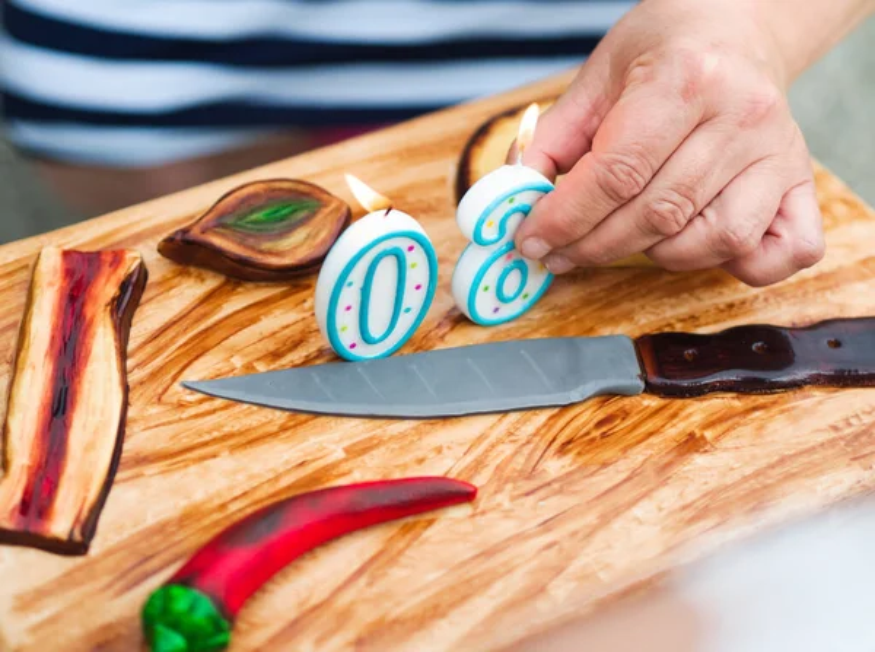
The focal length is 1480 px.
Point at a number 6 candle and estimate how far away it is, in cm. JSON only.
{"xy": [493, 241], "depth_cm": 43.4}
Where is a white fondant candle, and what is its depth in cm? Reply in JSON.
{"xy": [375, 285], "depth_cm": 42.0}
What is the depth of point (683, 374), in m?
0.436
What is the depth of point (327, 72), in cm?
55.8
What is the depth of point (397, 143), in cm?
51.4
